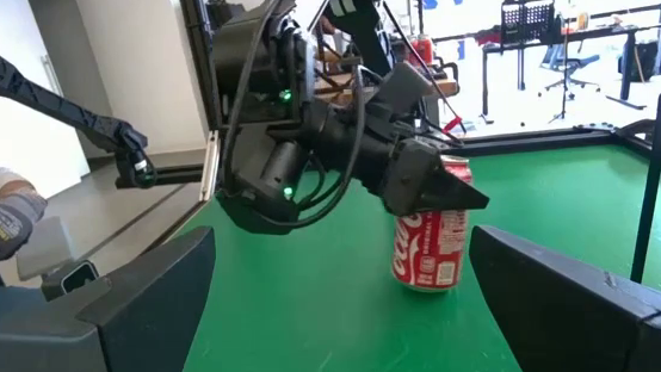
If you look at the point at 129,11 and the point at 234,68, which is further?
the point at 129,11

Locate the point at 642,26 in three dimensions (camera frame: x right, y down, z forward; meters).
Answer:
(2.685, -1.373, 3.406)

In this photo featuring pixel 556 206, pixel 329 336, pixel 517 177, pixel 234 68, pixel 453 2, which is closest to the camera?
pixel 234 68

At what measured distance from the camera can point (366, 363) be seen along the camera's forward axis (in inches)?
12.26

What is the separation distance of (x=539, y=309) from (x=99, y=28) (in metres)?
4.823

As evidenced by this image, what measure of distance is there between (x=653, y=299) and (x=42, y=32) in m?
4.711

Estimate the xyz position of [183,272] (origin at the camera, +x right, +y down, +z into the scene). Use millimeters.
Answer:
(-32, 19, 84)

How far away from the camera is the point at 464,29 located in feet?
11.457

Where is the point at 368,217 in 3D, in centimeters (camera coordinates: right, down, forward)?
(5.4, 4.6, 57.0)

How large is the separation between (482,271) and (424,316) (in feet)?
0.892

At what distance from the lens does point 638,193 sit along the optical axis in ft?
1.710

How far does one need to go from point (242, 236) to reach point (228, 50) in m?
0.340

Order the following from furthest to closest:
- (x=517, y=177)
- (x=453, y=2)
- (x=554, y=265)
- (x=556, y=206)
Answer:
(x=453, y=2), (x=517, y=177), (x=556, y=206), (x=554, y=265)

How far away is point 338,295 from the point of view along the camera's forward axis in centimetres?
40.2

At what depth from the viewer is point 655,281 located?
360mm

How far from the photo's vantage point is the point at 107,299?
2.50 inches

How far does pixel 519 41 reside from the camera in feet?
11.420

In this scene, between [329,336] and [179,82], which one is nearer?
[329,336]

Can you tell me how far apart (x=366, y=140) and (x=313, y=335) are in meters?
0.182

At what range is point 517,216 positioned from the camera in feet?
1.663

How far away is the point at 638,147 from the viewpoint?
0.640 meters

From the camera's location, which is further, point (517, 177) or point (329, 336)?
point (517, 177)

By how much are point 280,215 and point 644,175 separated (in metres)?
0.568
